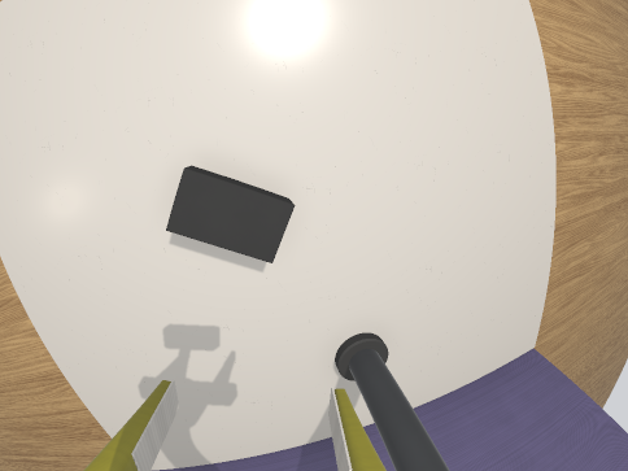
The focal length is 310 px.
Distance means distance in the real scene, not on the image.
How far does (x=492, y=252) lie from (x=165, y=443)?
722mm

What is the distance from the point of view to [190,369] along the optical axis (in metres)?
0.437

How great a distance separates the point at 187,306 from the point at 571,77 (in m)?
2.119

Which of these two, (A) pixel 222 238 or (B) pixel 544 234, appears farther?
(B) pixel 544 234

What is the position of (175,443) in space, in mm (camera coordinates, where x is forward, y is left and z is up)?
(475, 266, -403)

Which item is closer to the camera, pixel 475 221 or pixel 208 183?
pixel 208 183

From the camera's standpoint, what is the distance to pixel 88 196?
1.107ft

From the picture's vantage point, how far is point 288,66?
356 millimetres

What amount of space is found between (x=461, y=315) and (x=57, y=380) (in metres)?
1.687

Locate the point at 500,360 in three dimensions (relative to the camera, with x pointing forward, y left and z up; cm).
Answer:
(60.8, -44.4, -27.8)

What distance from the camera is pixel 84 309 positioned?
0.372 metres

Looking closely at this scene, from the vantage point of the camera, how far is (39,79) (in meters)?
0.273

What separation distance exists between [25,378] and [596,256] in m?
3.664

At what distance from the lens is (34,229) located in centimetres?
32.3

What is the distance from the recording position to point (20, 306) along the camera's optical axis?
0.914 meters

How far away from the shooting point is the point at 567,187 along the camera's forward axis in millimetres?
1398

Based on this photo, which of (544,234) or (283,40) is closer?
(283,40)

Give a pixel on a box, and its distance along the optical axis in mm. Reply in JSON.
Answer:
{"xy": [230, 214], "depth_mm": 337}
